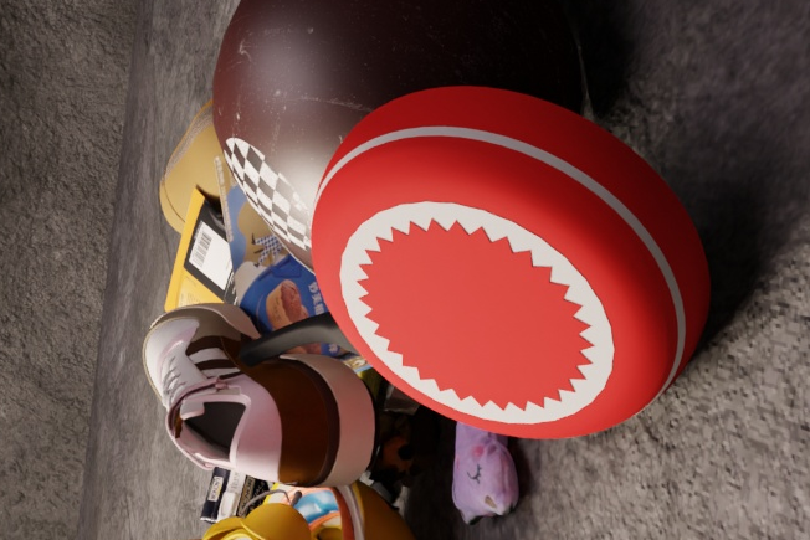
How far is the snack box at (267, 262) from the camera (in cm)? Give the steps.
Edge pixels: (215, 170), (369, 369)
Real size ≈ 20.1 cm
Size in the image = √((369 - 215)² + (369 - 170)²) = 252 px
Focal length ≈ 1140 px
Distance from the camera = focal length · real size / size in the image = 1140 · 20.1 / 252 = 90.9 cm
